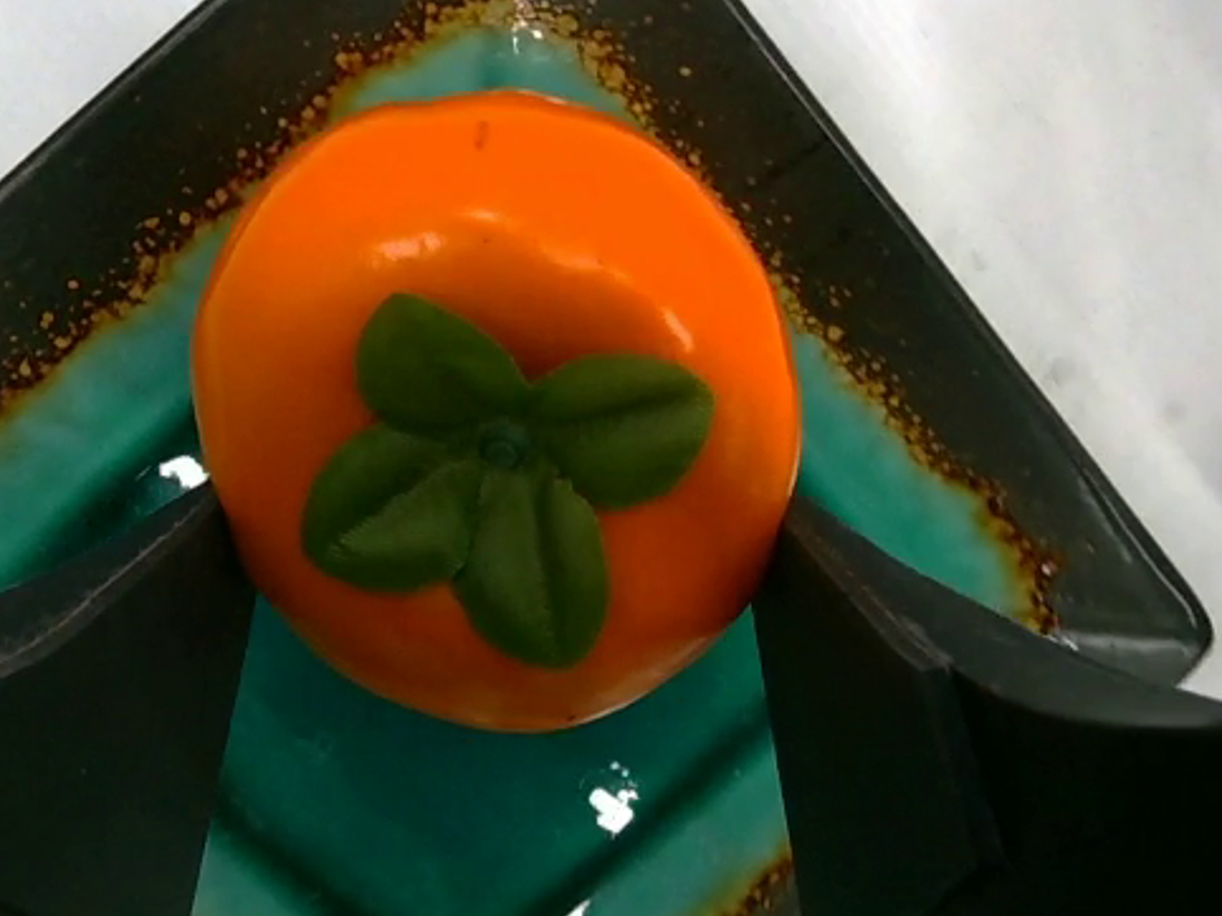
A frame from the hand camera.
Question: How wide is the orange fruit, so I know how far to open the claw?
Answer: 7.3 cm wide.

Question: How far back from the lens is the orange fruit?
Answer: Maybe 11.0 cm.

